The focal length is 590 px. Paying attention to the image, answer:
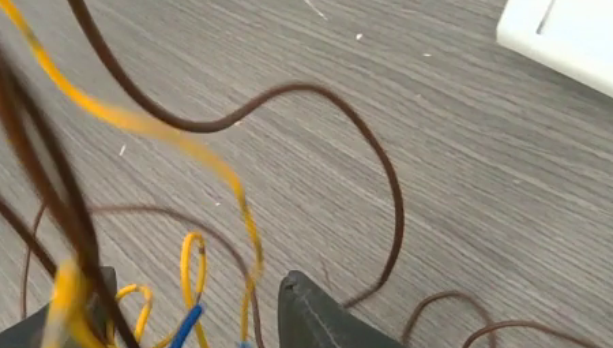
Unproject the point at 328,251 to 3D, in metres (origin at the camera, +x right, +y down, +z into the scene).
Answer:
(0.009, 0.033, 0.253)

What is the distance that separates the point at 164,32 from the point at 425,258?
0.702 feet

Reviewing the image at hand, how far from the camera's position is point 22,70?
0.385 metres

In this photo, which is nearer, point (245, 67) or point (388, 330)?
point (388, 330)

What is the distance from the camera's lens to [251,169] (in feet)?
0.940

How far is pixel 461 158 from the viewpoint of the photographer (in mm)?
256

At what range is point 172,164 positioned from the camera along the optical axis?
0.304 m

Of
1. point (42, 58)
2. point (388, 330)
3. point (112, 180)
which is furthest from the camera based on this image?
point (42, 58)

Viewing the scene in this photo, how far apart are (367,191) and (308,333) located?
6.31 inches

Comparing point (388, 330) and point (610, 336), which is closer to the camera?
point (610, 336)

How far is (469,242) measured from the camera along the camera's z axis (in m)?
0.238

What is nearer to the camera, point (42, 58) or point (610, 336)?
point (610, 336)

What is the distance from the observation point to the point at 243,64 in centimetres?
32.1

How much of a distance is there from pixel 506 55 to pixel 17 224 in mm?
263

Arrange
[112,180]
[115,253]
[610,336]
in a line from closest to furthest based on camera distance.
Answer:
[610,336], [115,253], [112,180]

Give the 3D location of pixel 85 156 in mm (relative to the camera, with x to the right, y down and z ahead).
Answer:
(-128, -11, 328)

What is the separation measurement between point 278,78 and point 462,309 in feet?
0.483

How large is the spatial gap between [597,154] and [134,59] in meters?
0.249

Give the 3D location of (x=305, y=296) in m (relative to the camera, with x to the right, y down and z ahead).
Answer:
(0.000, 0.025, 0.120)

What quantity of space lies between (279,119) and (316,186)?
0.145ft

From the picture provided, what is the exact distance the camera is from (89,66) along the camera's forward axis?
366 mm

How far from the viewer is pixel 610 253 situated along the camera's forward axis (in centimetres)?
22.1

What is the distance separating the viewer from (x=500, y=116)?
0.851 feet
